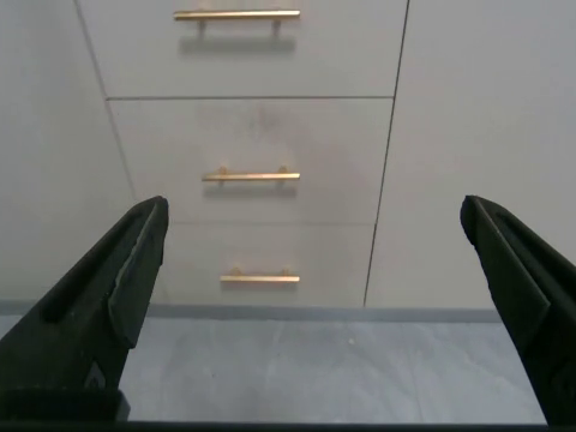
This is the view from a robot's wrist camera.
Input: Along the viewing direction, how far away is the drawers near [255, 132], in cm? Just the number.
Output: 58.1
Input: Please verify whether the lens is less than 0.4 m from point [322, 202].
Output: no
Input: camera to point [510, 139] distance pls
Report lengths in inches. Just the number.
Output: 23.2
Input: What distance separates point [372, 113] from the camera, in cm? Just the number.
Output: 56.1
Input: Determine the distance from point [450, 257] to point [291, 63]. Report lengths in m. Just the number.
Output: 0.489
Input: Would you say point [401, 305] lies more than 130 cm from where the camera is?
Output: no
